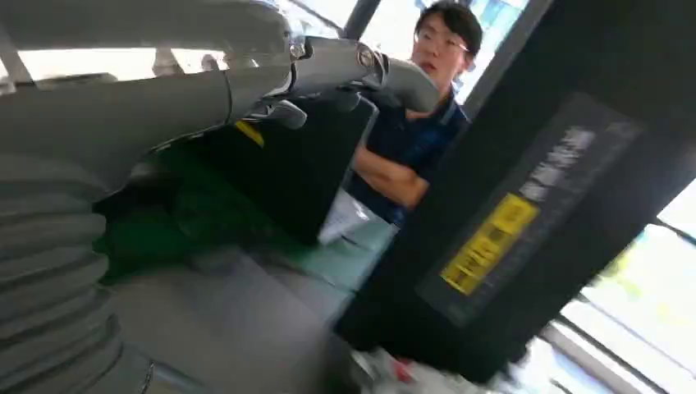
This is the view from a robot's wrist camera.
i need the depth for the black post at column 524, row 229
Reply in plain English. The black post at column 524, row 229 is at a depth of 298 mm.
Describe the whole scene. Grey machine parts, including a ribbed section, fill the left side of a tilted and partly blurred view. A person with glasses and a dark shirt is near the top, beside a large dark panel bearing a label with white and yellow areas. Bright windows are visible in the background, and there is a green surface below.
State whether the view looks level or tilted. The view is tilted well away from level.
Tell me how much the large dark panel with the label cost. Can't tell from a photo.
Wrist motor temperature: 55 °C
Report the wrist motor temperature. The wrist motor temperature is 55 °C.
